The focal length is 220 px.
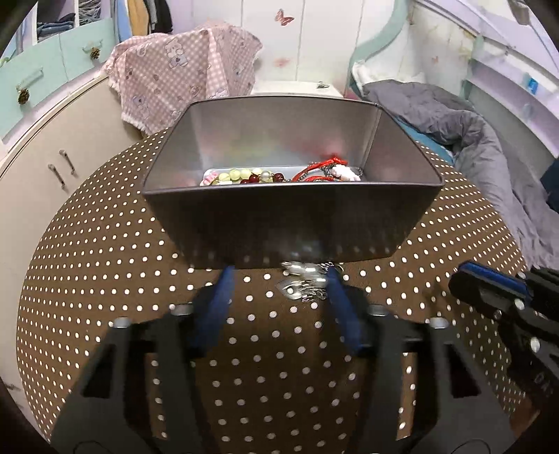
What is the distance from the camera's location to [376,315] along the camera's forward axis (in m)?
0.073

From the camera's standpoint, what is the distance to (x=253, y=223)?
0.090 meters

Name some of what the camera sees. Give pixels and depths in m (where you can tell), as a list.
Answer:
- bead bracelet [241,176]
- brown polka-dot table [104,265]: 0.117 m
- dark metal box [293,216]: 0.088 m

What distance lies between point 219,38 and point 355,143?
844 millimetres

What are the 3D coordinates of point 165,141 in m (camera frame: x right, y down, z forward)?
(-0.059, -0.038, 0.095)

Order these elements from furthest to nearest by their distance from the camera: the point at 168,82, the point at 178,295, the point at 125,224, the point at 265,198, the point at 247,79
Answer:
the point at 247,79 → the point at 168,82 → the point at 125,224 → the point at 178,295 → the point at 265,198

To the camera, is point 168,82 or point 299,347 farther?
point 168,82

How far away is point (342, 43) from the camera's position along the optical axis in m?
1.082

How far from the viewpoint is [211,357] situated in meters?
0.091

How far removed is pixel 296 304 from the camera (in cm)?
11.3

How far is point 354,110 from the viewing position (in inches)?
5.53

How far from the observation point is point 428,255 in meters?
0.133

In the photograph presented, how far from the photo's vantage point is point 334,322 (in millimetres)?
107

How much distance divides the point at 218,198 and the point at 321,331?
0.087 metres

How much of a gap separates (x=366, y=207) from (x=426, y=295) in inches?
3.51

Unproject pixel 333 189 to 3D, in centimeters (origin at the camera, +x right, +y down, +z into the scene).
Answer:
(1.9, -1.0, 7.7)

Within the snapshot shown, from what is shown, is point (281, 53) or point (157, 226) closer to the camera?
point (157, 226)

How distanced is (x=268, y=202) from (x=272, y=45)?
60.44 inches
